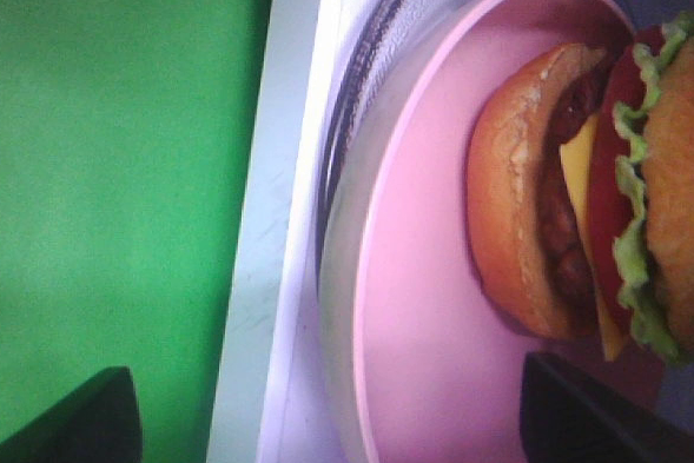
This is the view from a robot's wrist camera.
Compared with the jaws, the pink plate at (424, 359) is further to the right in the image.
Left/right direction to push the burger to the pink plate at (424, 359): left.
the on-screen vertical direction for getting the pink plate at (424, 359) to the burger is up
